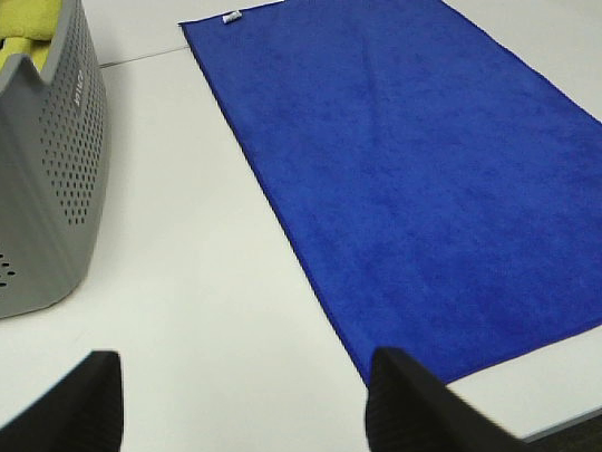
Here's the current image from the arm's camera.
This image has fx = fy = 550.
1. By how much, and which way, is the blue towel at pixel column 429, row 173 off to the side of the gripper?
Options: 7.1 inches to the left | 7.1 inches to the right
7.1 inches to the right
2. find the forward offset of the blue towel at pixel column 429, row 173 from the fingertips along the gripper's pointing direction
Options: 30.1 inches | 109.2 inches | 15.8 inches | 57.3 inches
15.8 inches
